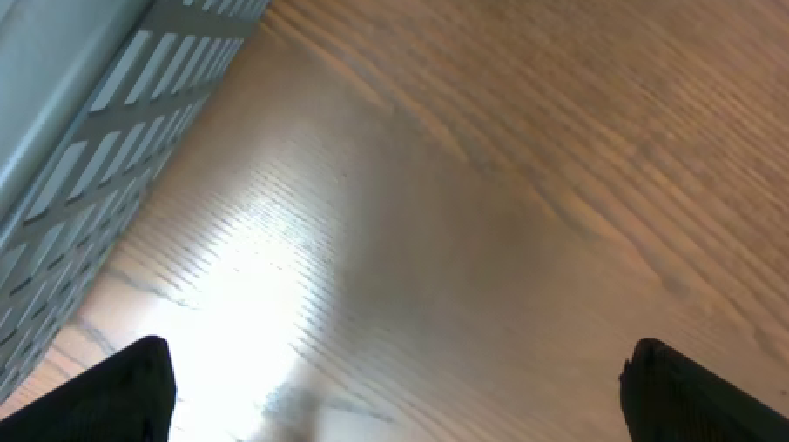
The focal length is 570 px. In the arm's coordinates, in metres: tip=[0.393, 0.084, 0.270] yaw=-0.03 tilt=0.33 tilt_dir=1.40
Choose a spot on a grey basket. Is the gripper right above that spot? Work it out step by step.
Grey basket: at (25, 82)
Where the gripper would land: (372, 163)
Gap right in the picture ≈ -0.070 m
Gap up in the picture ≈ 0.047 m
Picture right, in the arm's axes = (cos(yaw), sin(yaw)) = (cos(-0.03), sin(-0.03)) = (1.000, -0.030)
Picture up, in the arm's axes = (-sin(yaw), cos(yaw)) = (0.030, 1.000)
Move = gap right × picture right + gap up × picture up = -0.070 × (1.000, -0.030) + 0.047 × (0.030, 1.000) = (-0.069, 0.049) m
Target = tip + move = (0.393, 0.084) + (-0.069, 0.049) = (0.324, 0.133) m
Length of the move = √((-0.069)² + 0.049²) = 0.085 m
Lined up (within 0.02 m)? 0.085 ≥ 0.02, so no
